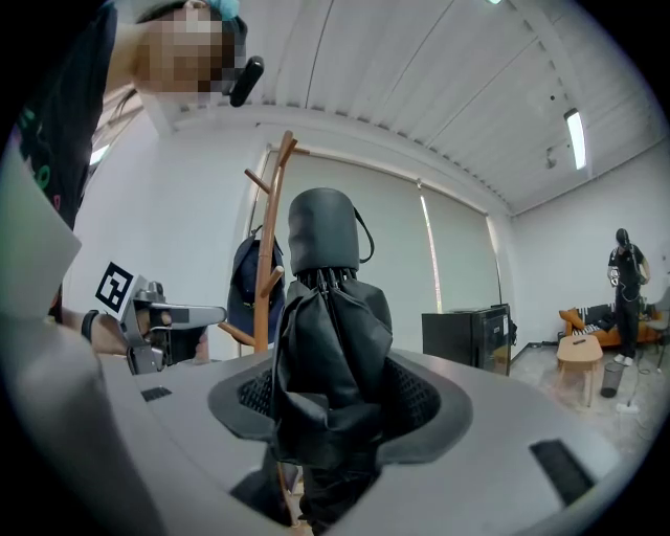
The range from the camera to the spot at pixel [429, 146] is 1.55 metres.
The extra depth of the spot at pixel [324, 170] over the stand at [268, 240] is 1.07 metres.
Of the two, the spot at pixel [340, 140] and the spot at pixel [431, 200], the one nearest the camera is the spot at pixel [340, 140].
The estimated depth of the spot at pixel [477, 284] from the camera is 1.76 metres.
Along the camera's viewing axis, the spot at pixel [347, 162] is 1.53 metres out.
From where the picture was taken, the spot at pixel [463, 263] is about 1.72 metres away.
